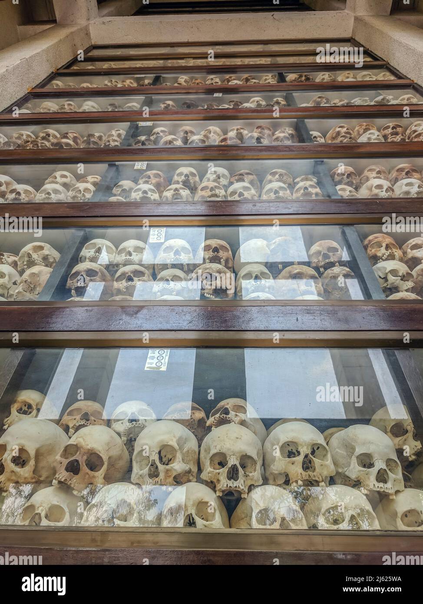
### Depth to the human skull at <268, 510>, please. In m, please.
1.24 meters

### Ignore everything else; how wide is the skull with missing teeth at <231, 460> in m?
0.14 meters

